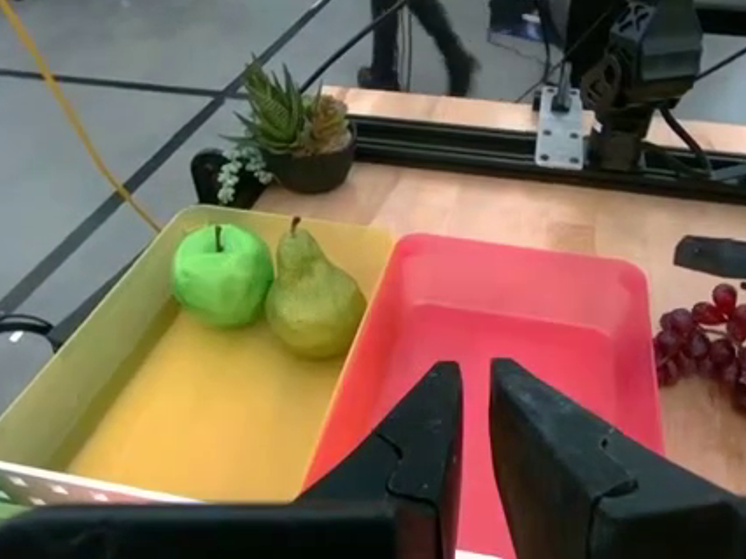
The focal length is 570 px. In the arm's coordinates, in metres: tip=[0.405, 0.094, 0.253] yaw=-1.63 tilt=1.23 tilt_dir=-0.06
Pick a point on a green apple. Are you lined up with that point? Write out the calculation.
Green apple: at (223, 274)
Spot straight below the gripper: below the picture
Offset right in the picture: about -0.154 m
Offset up in the picture: about 0.249 m
Picture right, in the arm's axes = (cos(yaw), sin(yaw)) = (cos(-1.63), sin(-1.63)) = (-0.059, -0.998)
Picture up, in the arm's axes = (-sin(yaw), cos(yaw)) = (0.998, -0.059)
Move = offset right * picture right + offset up * picture up = -0.154 * (-0.059, -0.998) + 0.249 * (0.998, -0.059) = (0.258, 0.139) m
New position = tip + move = (0.405, 0.094) + (0.258, 0.139) = (0.663, 0.233) m
Distance to move = sqrt(0.258^2 + 0.139^2) = 0.293 m
Lined up (within 0.02 m)? 0.293 >= 0.02, so no
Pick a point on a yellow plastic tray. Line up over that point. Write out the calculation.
Yellow plastic tray: at (186, 395)
Spot straight below the gripper: below the picture
Offset right in the picture: about -0.180 m
Offset up in the picture: about 0.190 m
Picture right, in the arm's axes = (cos(yaw), sin(yaw)) = (cos(-1.63), sin(-1.63)) = (-0.059, -0.998)
Picture up, in the arm's axes = (-sin(yaw), cos(yaw)) = (0.998, -0.059)
Move = offset right * picture right + offset up * picture up = -0.180 * (-0.059, -0.998) + 0.190 * (0.998, -0.059) = (0.200, 0.168) m
New position = tip + move = (0.405, 0.094) + (0.200, 0.168) = (0.605, 0.262) m
Distance to move = sqrt(0.200^2 + 0.168^2) = 0.261 m
Lined up already (within 0.02 m)? 0.261 >= 0.02, so no
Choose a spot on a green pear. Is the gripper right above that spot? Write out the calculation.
Green pear: at (312, 302)
Spot straight below the gripper: below the picture
Offset right in the picture: about -0.087 m
Offset up in the picture: about 0.227 m
Picture right, in the arm's axes = (cos(yaw), sin(yaw)) = (cos(-1.63), sin(-1.63)) = (-0.059, -0.998)
Picture up, in the arm's axes = (-sin(yaw), cos(yaw)) = (0.998, -0.059)
Move = offset right * picture right + offset up * picture up = -0.087 * (-0.059, -0.998) + 0.227 * (0.998, -0.059) = (0.232, 0.073) m
New position = tip + move = (0.405, 0.094) + (0.232, 0.073) = (0.637, 0.167) m
Distance to move = sqrt(0.232^2 + 0.073^2) = 0.243 m
Lined up (within 0.02 m)? 0.243 >= 0.02, so no
